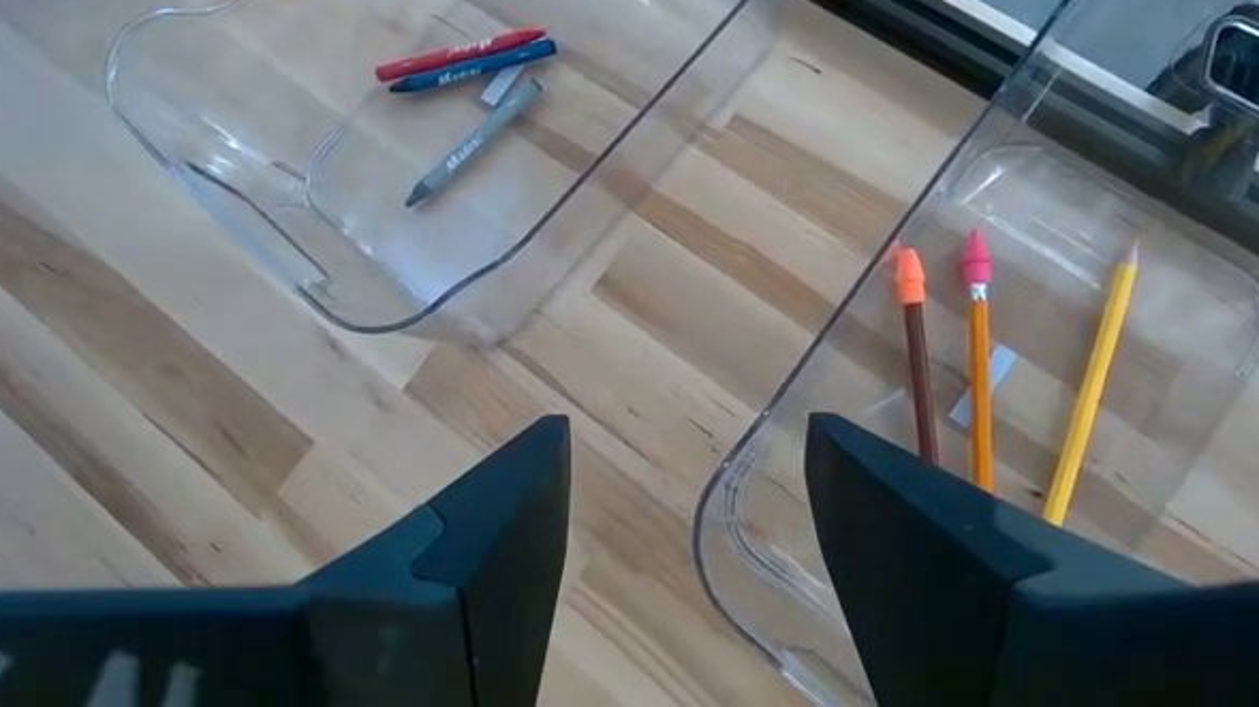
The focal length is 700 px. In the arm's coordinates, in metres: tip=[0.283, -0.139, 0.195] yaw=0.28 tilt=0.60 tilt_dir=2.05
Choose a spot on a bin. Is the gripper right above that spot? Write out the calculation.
Bin: at (1195, 310)
Going straight down, the gripper lands at: (720, 472)
Offset right in the image ≈ 0.210 m
Offset up in the image ≈ 0.070 m
Image right, in the arm's axes = (cos(yaw), sin(yaw)) = (cos(0.28), sin(0.28)) = (0.961, 0.276)
Image up, in the arm's axes = (-sin(yaw), cos(yaw)) = (-0.276, 0.961)
Move = offset right · image right + offset up · image up = 0.210 · (0.961, 0.276) + 0.070 · (-0.276, 0.961) = (0.182, 0.125) m
Target = tip + move = (0.283, -0.139) + (0.182, 0.125) = (0.465, -0.014) m
Distance to move = √(0.182² + 0.125²) = 0.221 m
Lined up (within 0.02 m)? 0.221 ≥ 0.02, so no
